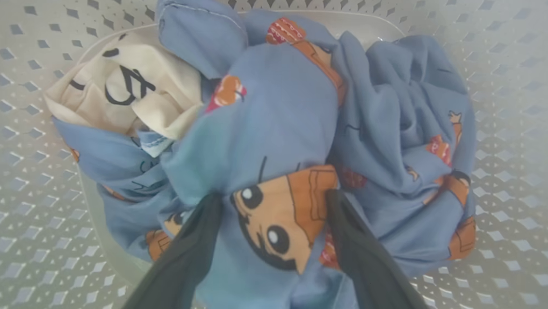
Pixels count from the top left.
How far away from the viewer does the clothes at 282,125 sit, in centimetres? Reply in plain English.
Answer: It's roughly 9.4 cm from the lens.
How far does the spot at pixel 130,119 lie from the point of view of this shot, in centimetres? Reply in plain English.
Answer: Roughly 14.0 cm from the viewpoint.
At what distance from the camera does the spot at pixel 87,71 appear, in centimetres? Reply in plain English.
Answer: Estimated at 14.0 cm.
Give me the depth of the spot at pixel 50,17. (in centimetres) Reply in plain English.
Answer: Roughly 12.5 cm.
